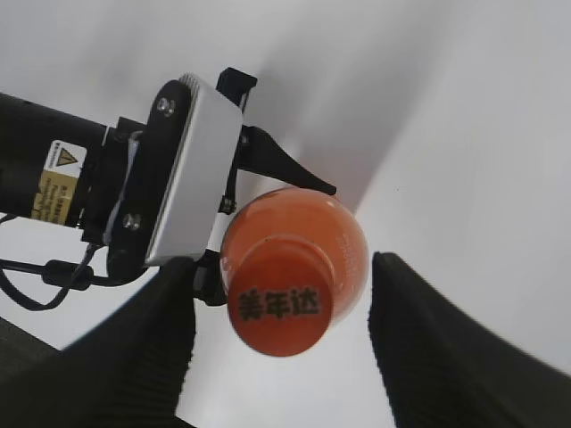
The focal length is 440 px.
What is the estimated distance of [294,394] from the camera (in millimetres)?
364

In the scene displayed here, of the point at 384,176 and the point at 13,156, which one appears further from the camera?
the point at 384,176

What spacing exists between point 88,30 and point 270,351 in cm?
35.6

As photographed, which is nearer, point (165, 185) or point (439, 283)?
point (165, 185)

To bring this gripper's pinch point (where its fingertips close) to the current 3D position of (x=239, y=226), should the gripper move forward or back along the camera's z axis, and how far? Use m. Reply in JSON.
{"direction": "forward", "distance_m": 0.057}

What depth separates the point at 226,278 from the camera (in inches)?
6.96

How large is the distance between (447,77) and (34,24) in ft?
1.146

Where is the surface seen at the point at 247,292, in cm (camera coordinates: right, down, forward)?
(-1.1, 2.6, 11.8)

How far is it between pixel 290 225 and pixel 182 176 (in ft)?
0.144

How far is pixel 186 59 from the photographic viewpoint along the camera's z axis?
1.201ft

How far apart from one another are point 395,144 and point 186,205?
0.745 feet

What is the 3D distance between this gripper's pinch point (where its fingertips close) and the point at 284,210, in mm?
53

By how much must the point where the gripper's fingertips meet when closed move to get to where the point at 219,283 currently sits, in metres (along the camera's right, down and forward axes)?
(-0.037, 0.023, 0.126)

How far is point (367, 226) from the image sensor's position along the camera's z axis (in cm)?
35.3

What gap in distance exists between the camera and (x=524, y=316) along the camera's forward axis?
0.343 m

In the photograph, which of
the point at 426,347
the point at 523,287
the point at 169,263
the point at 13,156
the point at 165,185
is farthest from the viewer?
the point at 523,287

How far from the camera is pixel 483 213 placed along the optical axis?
0.344 m

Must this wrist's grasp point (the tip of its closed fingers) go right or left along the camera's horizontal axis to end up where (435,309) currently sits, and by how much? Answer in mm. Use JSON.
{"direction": "right", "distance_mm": 31}

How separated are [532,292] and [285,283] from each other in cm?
29.9

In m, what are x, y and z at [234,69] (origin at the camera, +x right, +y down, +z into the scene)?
(-0.031, -0.075, 0.257)

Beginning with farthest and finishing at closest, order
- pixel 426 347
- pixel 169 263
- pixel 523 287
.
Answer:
pixel 523 287, pixel 169 263, pixel 426 347

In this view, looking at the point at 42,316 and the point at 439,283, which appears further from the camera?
the point at 42,316

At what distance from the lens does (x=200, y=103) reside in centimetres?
16.4

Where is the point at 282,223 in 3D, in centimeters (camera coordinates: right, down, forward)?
(-0.2, 1.0, 16.3)

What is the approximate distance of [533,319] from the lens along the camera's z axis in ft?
1.124

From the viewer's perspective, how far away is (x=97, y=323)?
0.374 meters

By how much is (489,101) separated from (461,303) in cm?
16.0
